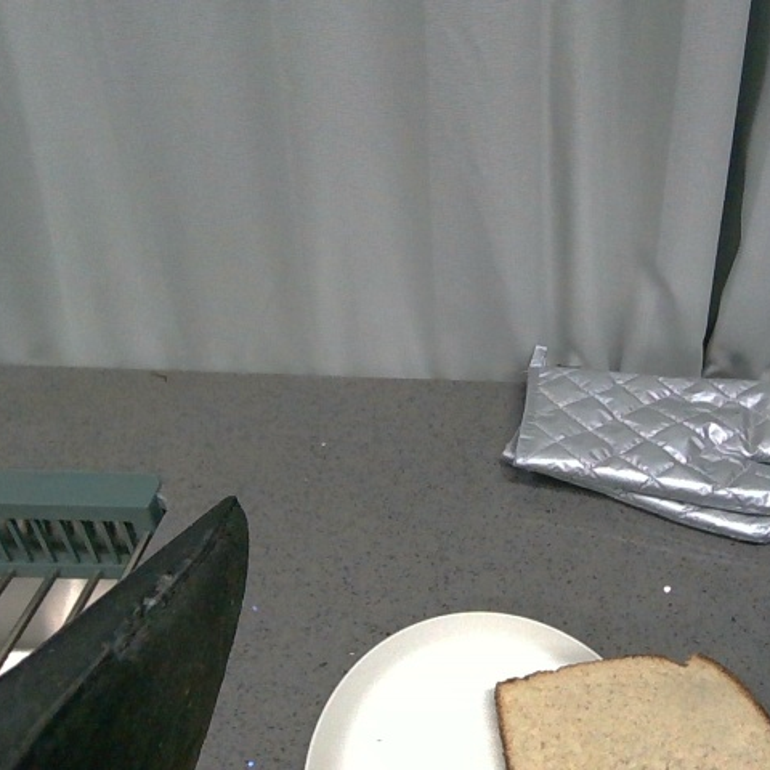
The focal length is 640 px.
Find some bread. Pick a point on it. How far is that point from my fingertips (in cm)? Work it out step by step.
Where the fingertips would meet: at (508, 510), depth ~ 10.2 cm
Bread: at (637, 719), depth ~ 32.6 cm
Forward = object depth - fingertip depth = 32.6 - 10.2 = 22.4 cm
Right of the fingertips ~ 8.9 cm
Down from the fingertips ~ 14.8 cm
Straight-line distance = sqrt(forward**2 + right**2 + down**2) = sqrt(22.4**2 + 8.9**2 + 14.8**2) = 28.3 cm
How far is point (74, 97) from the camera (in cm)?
51.6
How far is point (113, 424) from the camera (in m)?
0.571
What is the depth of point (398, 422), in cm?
58.4
